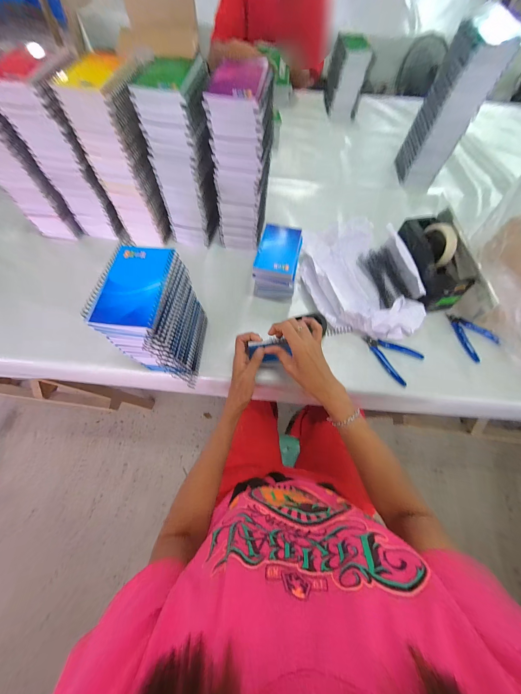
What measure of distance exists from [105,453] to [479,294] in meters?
1.400

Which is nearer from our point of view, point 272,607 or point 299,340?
point 272,607

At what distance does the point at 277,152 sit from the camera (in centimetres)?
75.7

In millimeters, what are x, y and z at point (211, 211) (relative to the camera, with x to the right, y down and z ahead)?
(-109, -302, 532)

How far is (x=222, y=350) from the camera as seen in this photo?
50.1 cm

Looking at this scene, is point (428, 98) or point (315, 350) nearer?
point (315, 350)

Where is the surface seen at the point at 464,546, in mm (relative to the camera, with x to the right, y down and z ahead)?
(833, 817, 981)

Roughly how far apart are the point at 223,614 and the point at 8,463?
4.463 ft

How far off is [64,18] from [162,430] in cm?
184.6

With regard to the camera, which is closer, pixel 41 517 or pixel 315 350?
pixel 315 350

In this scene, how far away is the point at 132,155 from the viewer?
0.430m

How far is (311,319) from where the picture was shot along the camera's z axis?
42.2cm

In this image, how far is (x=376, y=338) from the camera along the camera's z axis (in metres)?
0.514

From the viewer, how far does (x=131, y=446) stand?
3.592ft

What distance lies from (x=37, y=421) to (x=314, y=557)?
1.377m

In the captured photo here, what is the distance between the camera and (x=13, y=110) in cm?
39.8

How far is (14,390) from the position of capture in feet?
3.373

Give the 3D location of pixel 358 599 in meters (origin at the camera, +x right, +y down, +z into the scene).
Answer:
(0.080, 0.207, 0.196)

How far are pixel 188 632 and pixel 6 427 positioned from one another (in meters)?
1.401

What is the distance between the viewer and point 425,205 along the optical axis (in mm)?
696

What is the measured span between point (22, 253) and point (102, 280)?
21.50 inches

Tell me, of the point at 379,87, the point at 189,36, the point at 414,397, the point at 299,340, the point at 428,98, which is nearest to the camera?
the point at 299,340

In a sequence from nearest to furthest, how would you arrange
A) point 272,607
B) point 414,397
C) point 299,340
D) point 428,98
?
point 272,607 → point 299,340 → point 414,397 → point 428,98
